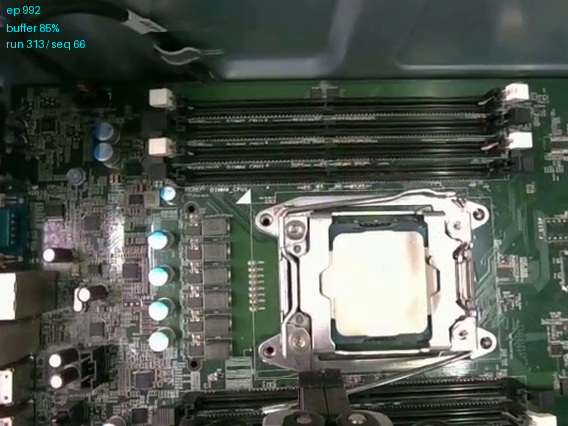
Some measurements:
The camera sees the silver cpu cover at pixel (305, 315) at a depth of 17.7 cm.
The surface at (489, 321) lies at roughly 18.1 cm from the camera.
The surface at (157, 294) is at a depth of 18.1 cm.
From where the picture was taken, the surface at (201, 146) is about 18.4 cm away.
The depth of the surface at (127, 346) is 17.9 cm.
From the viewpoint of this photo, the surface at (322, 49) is 17.1 cm away.
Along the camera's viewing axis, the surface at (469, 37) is 16.0 cm out.
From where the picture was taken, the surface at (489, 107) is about 18.4 cm away.
